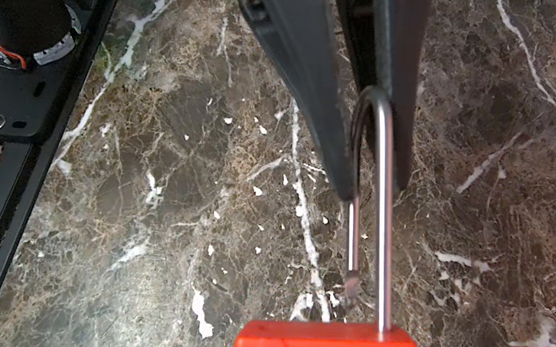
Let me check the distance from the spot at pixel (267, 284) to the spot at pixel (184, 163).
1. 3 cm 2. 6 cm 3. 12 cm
3.
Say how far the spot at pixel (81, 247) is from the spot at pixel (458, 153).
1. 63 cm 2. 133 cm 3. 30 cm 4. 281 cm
3.
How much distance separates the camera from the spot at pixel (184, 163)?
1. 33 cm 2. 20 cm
1.
